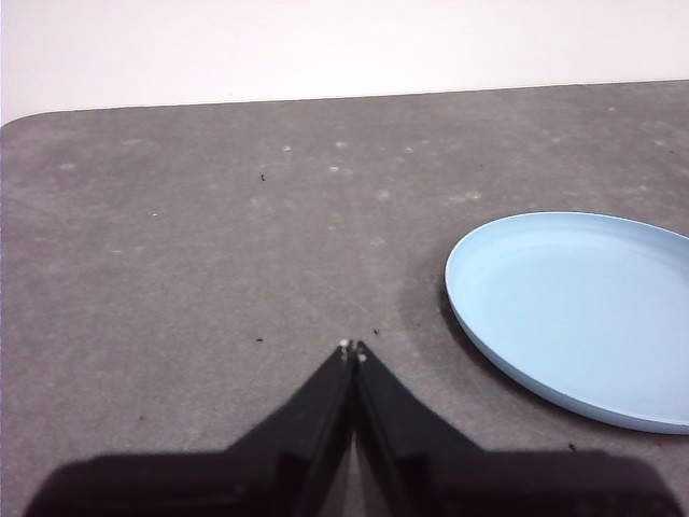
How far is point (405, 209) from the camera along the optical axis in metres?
0.443

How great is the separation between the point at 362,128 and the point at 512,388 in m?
0.438

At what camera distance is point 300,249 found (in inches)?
15.12

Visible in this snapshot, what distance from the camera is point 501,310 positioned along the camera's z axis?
316mm

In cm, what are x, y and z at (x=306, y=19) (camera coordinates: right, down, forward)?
(-6.4, -33.1, 68.0)

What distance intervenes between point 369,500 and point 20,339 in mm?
284

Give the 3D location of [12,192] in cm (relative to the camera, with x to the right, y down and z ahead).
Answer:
(-32.4, -6.4, 46.7)

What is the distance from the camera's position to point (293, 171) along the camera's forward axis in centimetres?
51.1

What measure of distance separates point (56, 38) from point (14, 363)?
533 millimetres

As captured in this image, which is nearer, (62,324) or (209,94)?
(62,324)

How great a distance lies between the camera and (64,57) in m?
0.651

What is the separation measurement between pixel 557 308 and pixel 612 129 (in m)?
0.408

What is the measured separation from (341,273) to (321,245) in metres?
0.043

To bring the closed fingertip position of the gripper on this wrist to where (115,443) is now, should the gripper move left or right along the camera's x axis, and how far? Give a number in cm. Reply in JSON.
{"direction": "left", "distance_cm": 11.5}

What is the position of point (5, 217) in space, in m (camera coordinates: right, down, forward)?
(-0.301, -0.037, 0.426)

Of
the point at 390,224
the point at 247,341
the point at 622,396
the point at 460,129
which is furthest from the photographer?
the point at 460,129

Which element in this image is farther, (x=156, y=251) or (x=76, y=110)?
(x=76, y=110)

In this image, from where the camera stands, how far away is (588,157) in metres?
0.545

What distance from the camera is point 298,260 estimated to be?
1.221 ft

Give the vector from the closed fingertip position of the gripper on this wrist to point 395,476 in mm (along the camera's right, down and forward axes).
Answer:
(6, 5, -60)

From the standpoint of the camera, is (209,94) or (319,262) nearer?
(319,262)

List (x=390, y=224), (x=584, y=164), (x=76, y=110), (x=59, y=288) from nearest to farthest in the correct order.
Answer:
1. (x=59, y=288)
2. (x=390, y=224)
3. (x=584, y=164)
4. (x=76, y=110)

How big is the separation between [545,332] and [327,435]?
24.5cm

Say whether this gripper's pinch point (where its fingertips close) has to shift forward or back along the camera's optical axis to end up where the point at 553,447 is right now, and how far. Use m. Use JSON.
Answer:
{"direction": "forward", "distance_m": 0.105}

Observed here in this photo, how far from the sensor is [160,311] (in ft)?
1.052

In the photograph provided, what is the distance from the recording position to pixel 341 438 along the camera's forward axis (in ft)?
0.344

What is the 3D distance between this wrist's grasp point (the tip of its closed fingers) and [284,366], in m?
0.157
